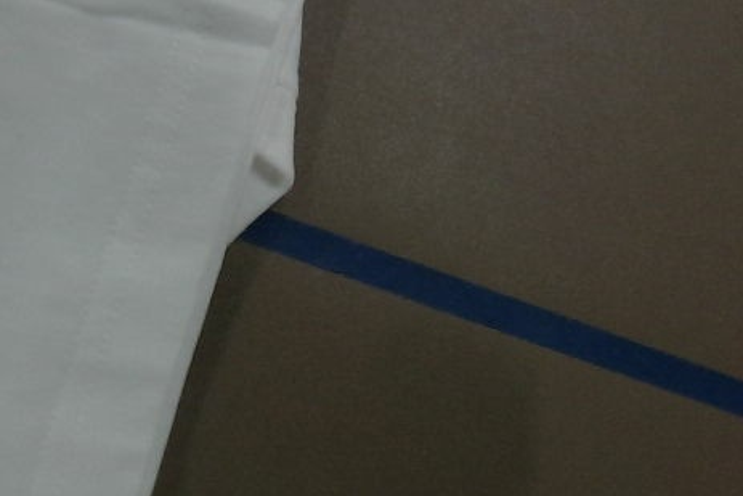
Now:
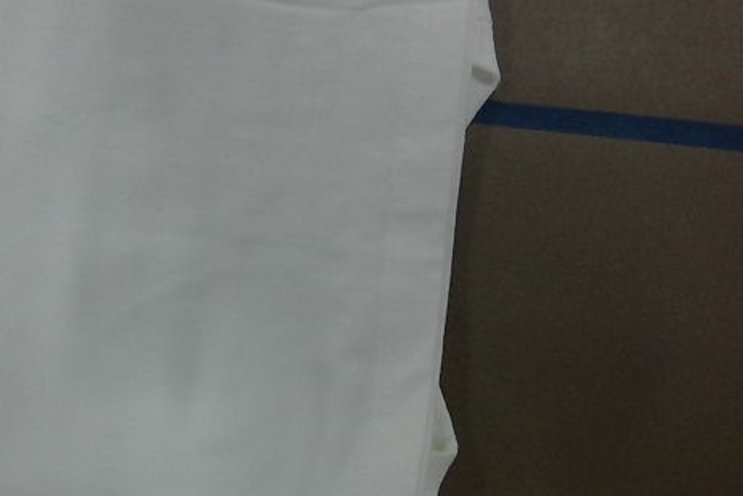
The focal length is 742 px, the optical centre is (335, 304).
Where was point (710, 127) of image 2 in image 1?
[558, 320]
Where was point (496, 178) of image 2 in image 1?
[257, 333]
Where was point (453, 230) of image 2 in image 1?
[173, 402]
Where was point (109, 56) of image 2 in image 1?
out of view
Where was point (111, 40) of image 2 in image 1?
out of view
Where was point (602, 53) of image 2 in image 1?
[441, 182]
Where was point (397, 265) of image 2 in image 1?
[66, 448]
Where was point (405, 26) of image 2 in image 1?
[163, 61]
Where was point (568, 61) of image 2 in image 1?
[394, 181]
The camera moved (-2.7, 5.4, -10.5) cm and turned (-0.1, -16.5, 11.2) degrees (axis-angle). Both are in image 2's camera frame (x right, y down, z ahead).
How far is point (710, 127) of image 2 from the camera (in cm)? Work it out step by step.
Match in image 1: (558, 320)
Lens distortion: small
Corrected for the turn = (558, 320) rotated by (0.1, 16.5, -11.2) degrees = (818, 248)
Shift in y = 248 − 127 = 121 px
Pixels from centre = 248 − 304 = -56 px
Depth = (focal length × move down − pixels from centre × move ahead) / shift = (742 × 5.4 − (-56) × (-10.5)) / 121 = (4006.8 − 588) / 121 = 3418.8 / 121 = 28.3 cm
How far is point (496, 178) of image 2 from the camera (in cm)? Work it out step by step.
Match in image 1: (257, 333)
Lens distortion: small
Corrected for the turn = (257, 333) rotated by (0.1, 16.5, -11.2) degrees = (478, 326)
Shift in y = 326 − 178 = 148 px
Pixels from centre = 326 − 304 = 22 px
Depth = (focal length × move down − pixels from centre × move ahead) / shift = (742 × 5.4 − 22 × (-10.5)) / 148 = (4006.8 − (-231)) / 148 = 4237.8 / 148 = 28.6 cm
